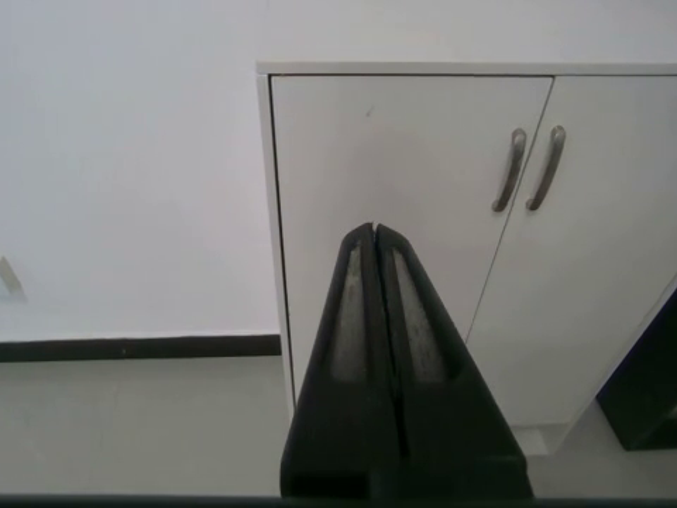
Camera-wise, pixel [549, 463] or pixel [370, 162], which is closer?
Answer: pixel [370, 162]
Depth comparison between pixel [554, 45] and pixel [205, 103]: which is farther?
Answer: pixel [205, 103]
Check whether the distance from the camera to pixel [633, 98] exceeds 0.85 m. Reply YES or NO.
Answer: NO.
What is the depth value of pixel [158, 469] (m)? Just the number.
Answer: 0.809
